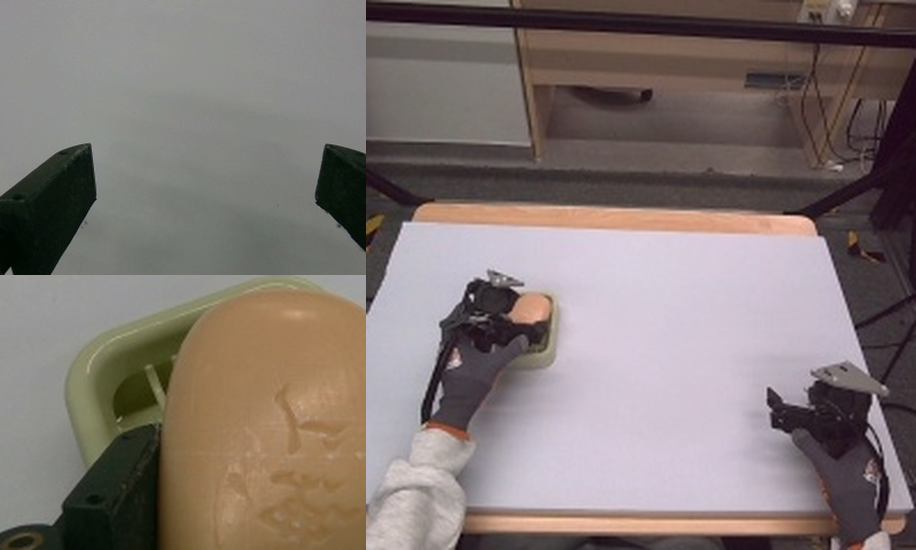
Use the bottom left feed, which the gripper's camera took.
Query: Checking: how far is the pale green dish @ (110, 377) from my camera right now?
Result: 13.6 cm
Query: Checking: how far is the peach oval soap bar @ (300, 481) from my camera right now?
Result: 7.3 cm
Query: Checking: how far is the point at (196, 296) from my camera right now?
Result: 17.9 cm
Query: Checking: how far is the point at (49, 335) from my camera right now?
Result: 17.8 cm
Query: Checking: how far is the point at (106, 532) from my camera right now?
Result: 6.8 cm
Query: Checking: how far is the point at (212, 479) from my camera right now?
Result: 7.7 cm
